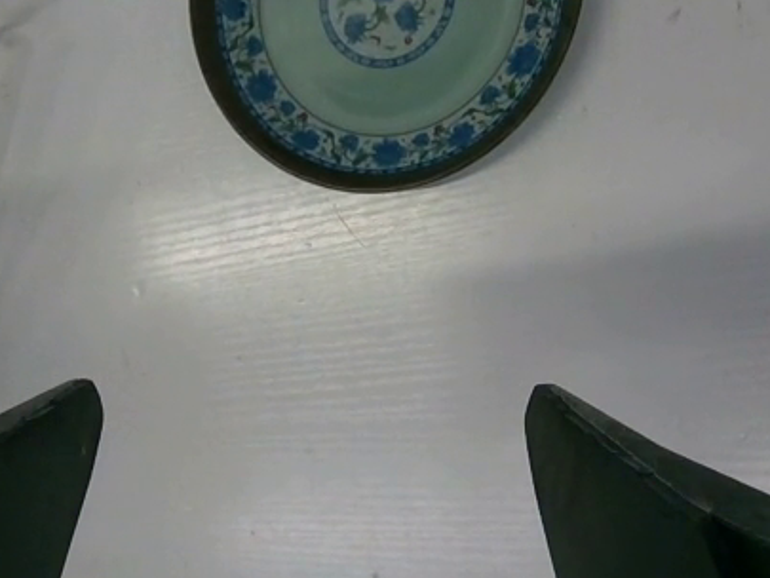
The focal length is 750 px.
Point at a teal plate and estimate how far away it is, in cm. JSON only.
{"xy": [386, 0], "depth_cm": 28.4}
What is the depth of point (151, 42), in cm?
32.3
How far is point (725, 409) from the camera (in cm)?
26.9
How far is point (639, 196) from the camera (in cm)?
26.9
